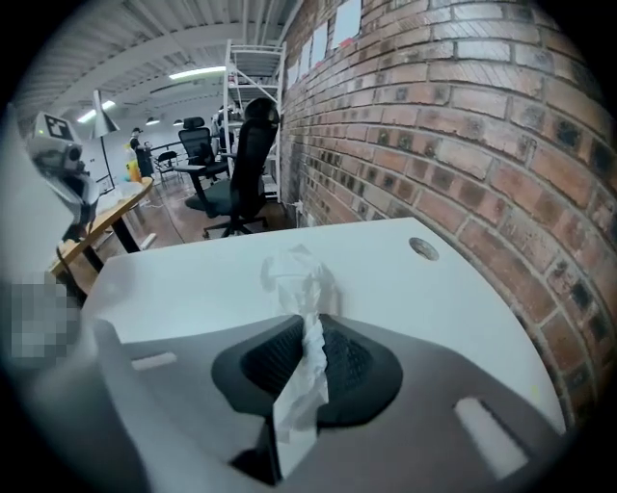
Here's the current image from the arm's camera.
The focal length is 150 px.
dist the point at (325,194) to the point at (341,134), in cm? Roughly 30.0cm.
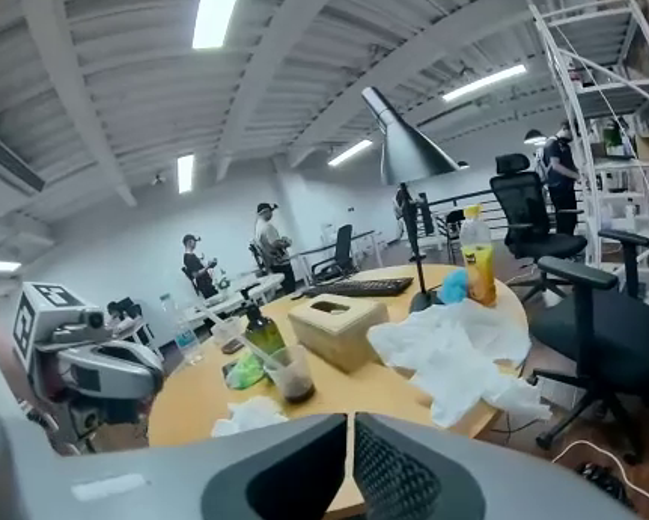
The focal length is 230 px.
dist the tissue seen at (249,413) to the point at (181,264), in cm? Roughly 441.7cm.
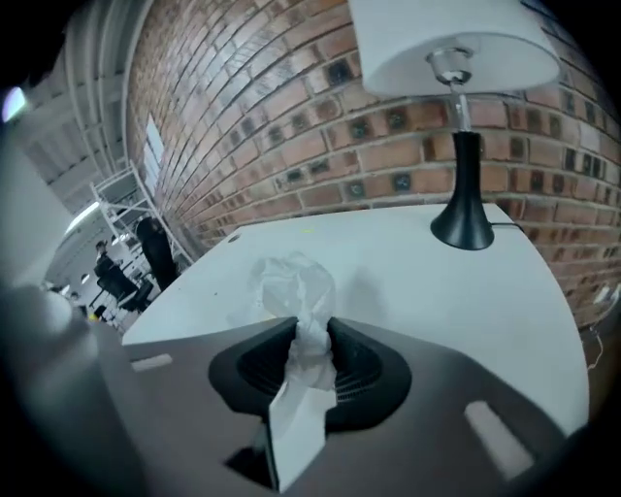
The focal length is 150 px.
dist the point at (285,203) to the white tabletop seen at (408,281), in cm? Roughly 38.0cm.
